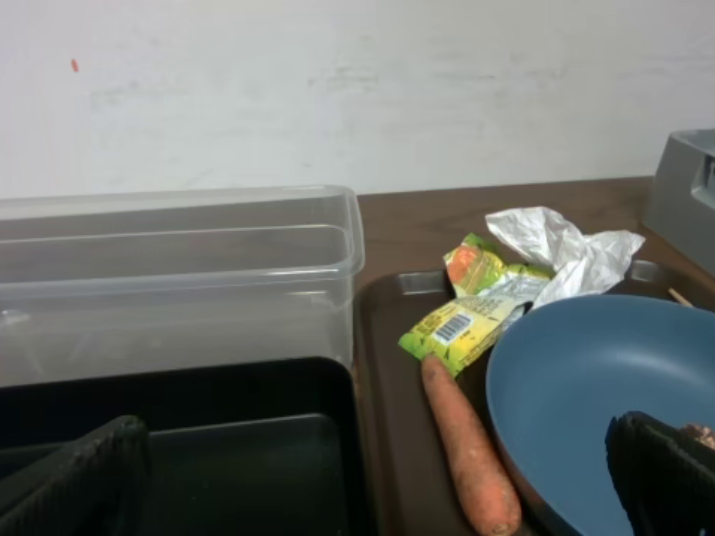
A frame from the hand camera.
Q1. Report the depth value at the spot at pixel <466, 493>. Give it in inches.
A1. 9.3 in

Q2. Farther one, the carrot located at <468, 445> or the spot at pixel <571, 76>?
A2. the spot at pixel <571, 76>

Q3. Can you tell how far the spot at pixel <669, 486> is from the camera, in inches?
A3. 2.9 in

